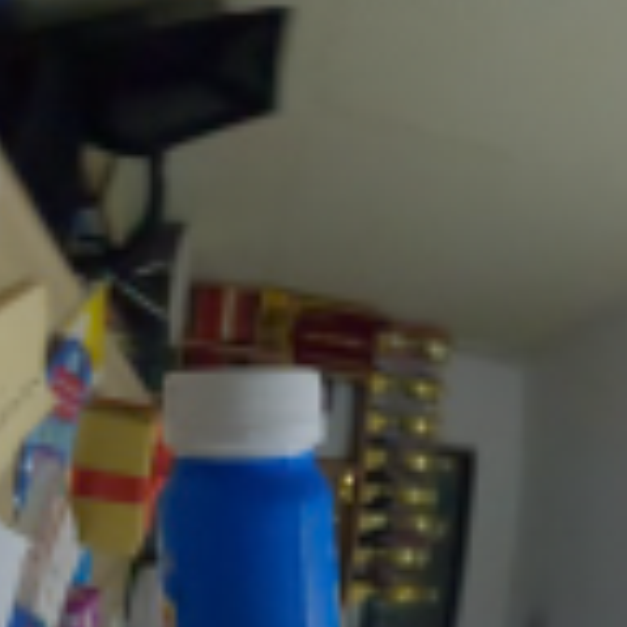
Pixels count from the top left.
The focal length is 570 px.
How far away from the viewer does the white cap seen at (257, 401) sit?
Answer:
The white cap seen at (257, 401) sits about 0.12 metres away.
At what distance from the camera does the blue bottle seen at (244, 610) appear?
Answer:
The camera is 0.10 metres from the blue bottle seen at (244, 610).
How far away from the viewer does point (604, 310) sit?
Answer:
Approximately 2.94 metres.
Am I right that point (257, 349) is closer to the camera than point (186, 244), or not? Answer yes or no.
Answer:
No.
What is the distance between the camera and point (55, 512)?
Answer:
Point (55, 512) sits about 0.63 metres away.
